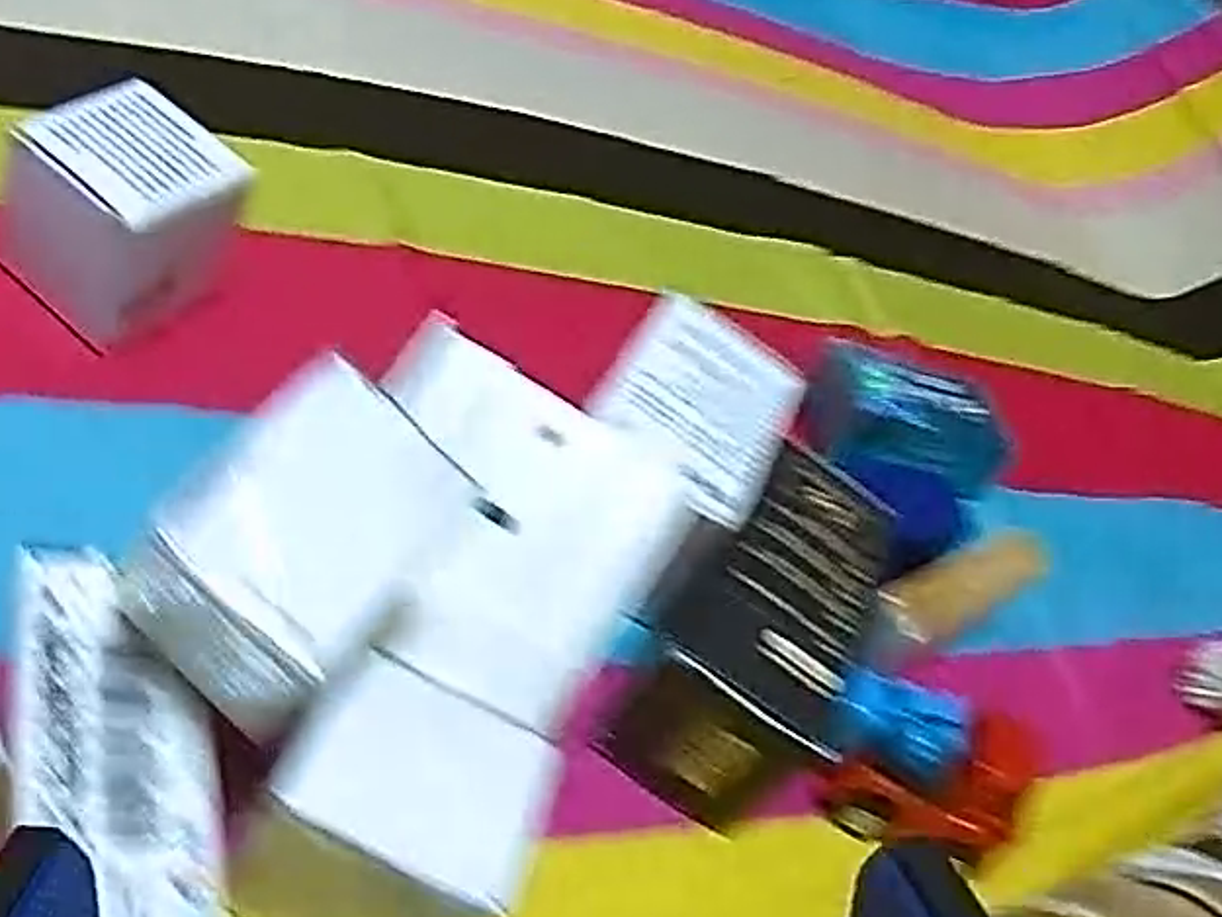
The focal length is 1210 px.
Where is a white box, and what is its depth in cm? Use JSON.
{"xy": [116, 186], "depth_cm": 23.9}
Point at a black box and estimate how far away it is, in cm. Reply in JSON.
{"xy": [736, 706], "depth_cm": 22.4}
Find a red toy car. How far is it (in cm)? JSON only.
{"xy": [974, 812], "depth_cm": 25.4}
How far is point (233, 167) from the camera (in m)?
0.257
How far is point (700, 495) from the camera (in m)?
0.251
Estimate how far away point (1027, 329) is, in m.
0.474
